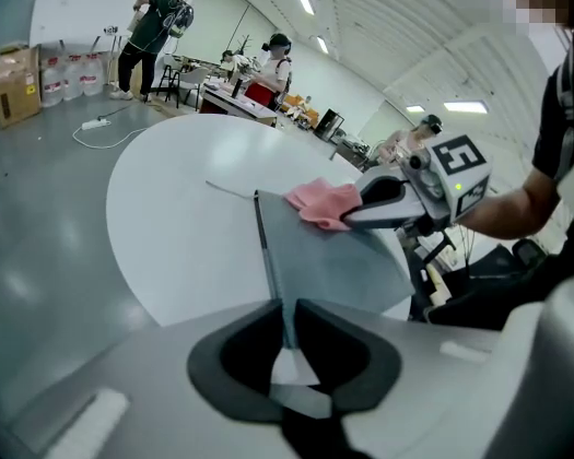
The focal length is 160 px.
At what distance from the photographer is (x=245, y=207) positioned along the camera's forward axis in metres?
0.178

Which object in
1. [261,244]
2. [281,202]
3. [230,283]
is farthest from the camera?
[281,202]

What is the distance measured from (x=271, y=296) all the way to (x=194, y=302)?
2.31 inches

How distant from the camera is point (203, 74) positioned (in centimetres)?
176.0

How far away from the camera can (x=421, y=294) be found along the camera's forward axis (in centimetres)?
75.7

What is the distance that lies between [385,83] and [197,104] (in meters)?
5.008

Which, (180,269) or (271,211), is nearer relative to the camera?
(180,269)

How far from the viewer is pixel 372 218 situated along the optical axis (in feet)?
0.618

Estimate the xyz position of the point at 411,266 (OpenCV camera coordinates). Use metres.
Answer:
(0.788, 0.245, 0.892)

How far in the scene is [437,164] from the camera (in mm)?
147

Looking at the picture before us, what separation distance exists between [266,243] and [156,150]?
0.176 m

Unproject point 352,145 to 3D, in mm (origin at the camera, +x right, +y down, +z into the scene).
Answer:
(1304, -1644, 2878)

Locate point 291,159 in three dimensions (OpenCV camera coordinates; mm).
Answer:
(9, -151, 333)

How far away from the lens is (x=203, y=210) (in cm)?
14.7

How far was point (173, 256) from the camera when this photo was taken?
109 millimetres

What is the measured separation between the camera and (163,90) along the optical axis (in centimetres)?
215.8

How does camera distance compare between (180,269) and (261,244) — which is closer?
(180,269)

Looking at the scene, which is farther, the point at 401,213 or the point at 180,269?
the point at 401,213

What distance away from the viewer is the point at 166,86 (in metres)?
2.148

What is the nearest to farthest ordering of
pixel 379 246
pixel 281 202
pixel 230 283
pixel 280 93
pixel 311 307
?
1. pixel 311 307
2. pixel 230 283
3. pixel 281 202
4. pixel 379 246
5. pixel 280 93

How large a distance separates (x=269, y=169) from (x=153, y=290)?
226 millimetres

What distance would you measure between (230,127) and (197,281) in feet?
1.016
